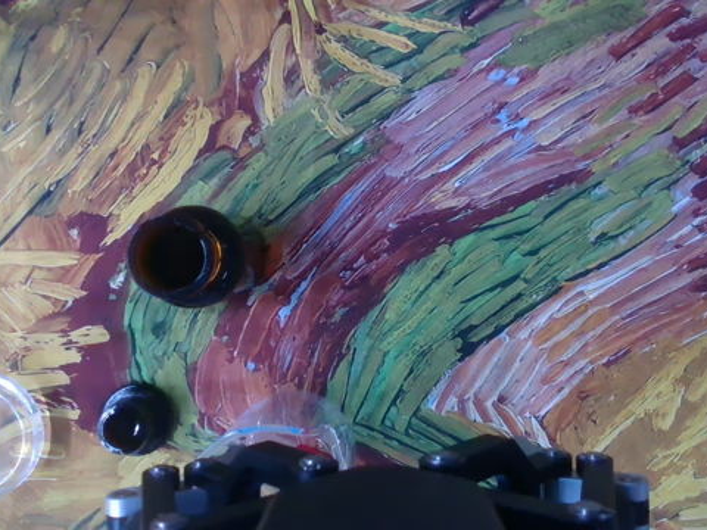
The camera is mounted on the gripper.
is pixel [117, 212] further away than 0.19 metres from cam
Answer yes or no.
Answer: yes
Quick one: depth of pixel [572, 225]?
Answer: 0.421 metres
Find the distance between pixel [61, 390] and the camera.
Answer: 0.433 metres
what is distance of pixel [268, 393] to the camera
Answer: 0.430 metres
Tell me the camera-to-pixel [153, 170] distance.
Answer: 0.430 metres
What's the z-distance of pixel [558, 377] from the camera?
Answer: 0.423 metres
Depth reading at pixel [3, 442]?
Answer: 0.432 metres
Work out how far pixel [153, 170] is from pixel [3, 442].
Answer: 0.194 metres
